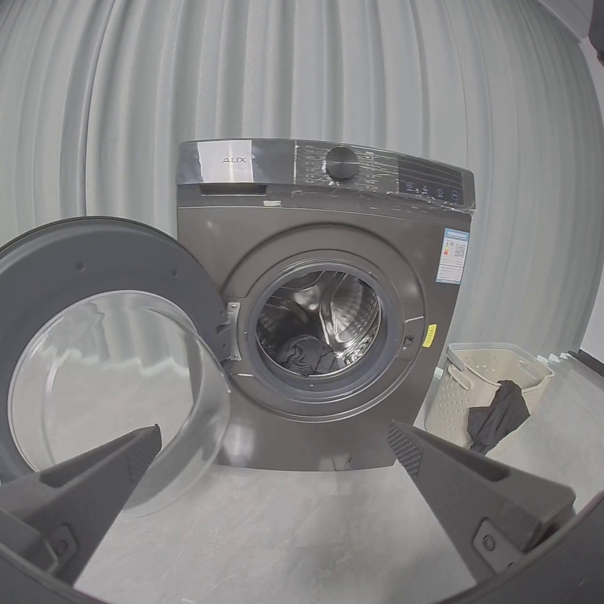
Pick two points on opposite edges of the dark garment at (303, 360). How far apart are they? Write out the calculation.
Actual size ≈ 11.6 cm
Edges: (298, 374), (315, 336)
Size in pixels = sqrt((315 - 298)^2 + (374 - 336)^2) = 42 px
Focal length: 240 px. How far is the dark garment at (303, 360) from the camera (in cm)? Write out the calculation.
Depth = focal length * actual size / size in pixels = 240 * 11.6 / 42 = 66.3 cm
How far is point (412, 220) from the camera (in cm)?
39.8
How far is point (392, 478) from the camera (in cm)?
60.2
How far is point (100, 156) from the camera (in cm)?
79.8
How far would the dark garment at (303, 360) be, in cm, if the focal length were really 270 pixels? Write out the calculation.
Depth = focal length * actual size / size in pixels = 270 * 11.6 / 42 = 74.6 cm
